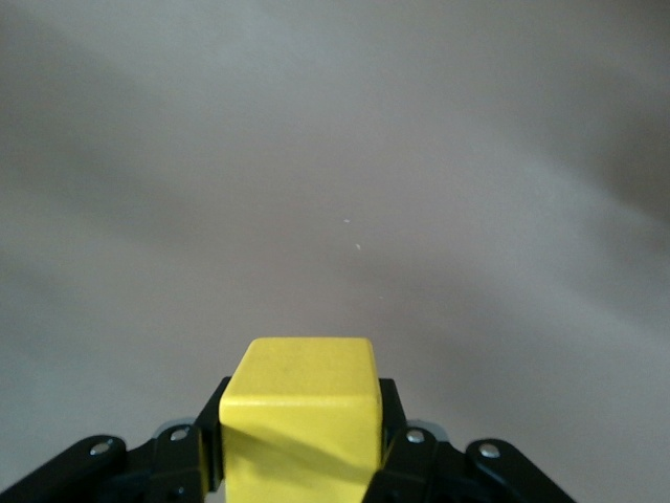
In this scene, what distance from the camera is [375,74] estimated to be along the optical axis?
0.38 m

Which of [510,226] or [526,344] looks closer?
[510,226]

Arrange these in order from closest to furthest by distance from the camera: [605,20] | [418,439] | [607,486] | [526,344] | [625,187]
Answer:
1. [418,439]
2. [605,20]
3. [625,187]
4. [526,344]
5. [607,486]

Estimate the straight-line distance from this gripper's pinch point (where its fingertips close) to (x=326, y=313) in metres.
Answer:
0.28

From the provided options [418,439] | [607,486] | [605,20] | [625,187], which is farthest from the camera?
[607,486]

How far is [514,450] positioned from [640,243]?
40.5 centimetres

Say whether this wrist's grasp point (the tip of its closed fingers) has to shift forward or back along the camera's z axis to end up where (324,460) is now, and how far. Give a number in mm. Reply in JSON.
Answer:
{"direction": "back", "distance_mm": 44}

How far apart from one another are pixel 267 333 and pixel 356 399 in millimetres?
351

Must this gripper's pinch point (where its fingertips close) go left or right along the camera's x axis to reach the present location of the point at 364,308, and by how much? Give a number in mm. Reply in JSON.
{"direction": "right", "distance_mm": 40}

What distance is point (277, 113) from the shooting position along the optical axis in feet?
1.29

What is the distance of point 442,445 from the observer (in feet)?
0.37

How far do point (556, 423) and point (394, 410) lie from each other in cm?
43.7

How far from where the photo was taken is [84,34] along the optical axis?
383 millimetres

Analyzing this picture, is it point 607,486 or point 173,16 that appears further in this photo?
point 607,486

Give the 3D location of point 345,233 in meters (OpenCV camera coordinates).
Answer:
(0.009, -0.021, 0.421)

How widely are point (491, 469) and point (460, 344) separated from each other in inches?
14.32

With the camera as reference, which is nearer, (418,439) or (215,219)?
(418,439)

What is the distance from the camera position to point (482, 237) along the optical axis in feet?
1.36

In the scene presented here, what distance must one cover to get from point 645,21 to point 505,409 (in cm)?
40.9

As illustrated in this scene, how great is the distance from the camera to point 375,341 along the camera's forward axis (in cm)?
45.1

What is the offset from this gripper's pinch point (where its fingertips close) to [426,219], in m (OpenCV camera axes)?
(0.101, -0.094, 0.249)

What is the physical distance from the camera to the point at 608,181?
1.293 feet

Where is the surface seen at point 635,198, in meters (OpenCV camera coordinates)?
(0.295, -0.054, 0.397)

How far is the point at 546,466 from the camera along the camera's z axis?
0.48 meters

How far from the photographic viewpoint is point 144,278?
0.45 metres

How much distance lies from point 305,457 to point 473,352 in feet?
1.21

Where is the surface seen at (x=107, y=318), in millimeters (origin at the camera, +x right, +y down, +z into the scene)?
(-264, 74, 461)
